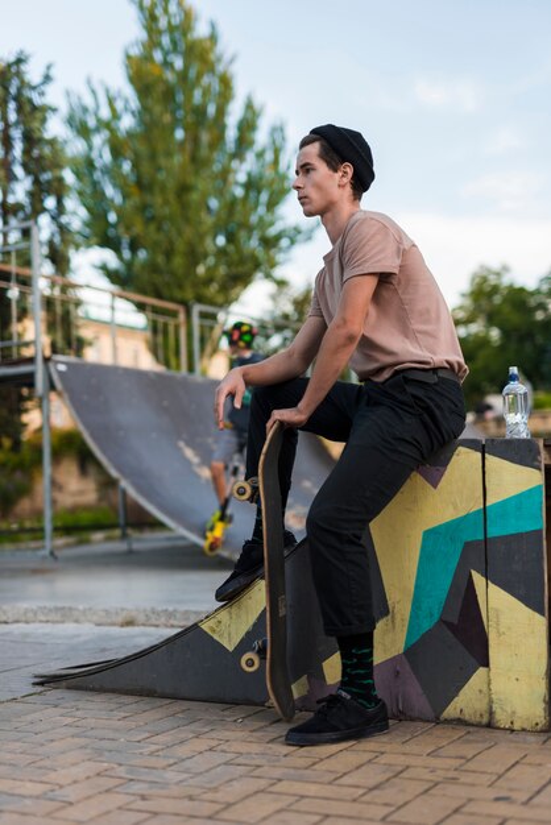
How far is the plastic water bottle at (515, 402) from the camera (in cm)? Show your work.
Edges: (514, 365), (517, 438)
Physical size ≈ 29.4 cm
Size in the image = √((517 − 514)² + (438 − 365)²) = 73 px
Focal length ≈ 1070 px
Depth = focal length × physical size / size in the image = 1070 × 29.4 / 73 = 430.9 cm
